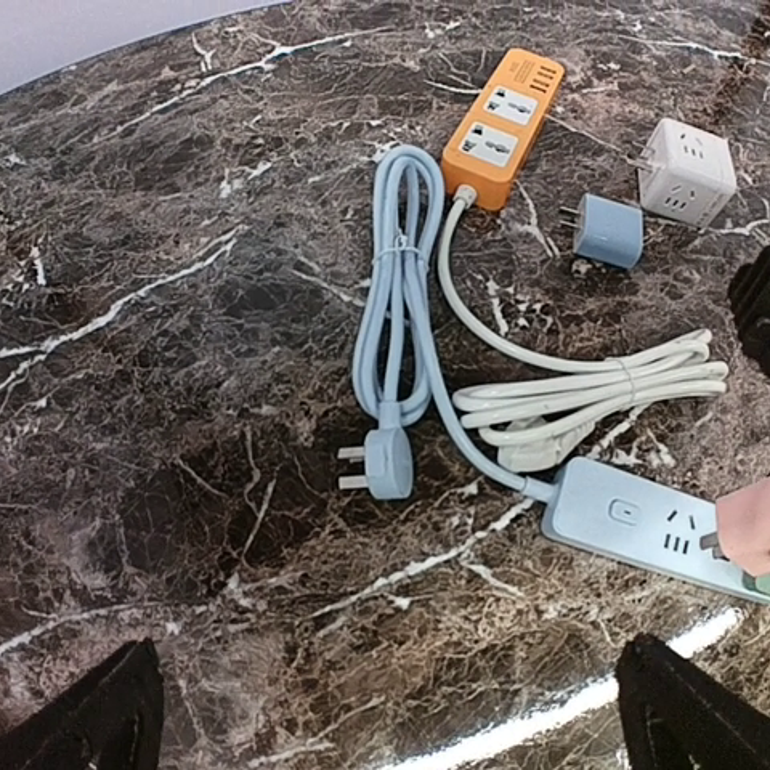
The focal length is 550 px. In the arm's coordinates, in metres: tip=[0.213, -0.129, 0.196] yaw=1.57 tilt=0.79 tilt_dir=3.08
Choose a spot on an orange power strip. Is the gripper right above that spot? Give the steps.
Orange power strip: pixel (488, 148)
Going straight down, the gripper lands at: (374, 622)
Offset right in the picture ≈ 0.078 m
Offset up in the picture ≈ 0.289 m
Picture right, in the arm's axes = (cos(yaw), sin(yaw)) = (cos(1.57), sin(1.57)) = (0.001, 1.000)
Picture up, in the arm's axes = (-sin(yaw), cos(yaw)) = (-1.000, 0.001)
Move = offset right × picture right + offset up × picture up = 0.078 × (0.001, 1.000) + 0.289 × (-1.000, 0.001) = (-0.289, 0.078) m
Target = tip + move = (0.213, -0.129) + (-0.289, 0.078) = (-0.076, -0.051) m
Distance to move = √((-0.289)² + 0.078²) = 0.299 m
Lined up (within 0.02 m)? 0.299 ≥ 0.02, so no
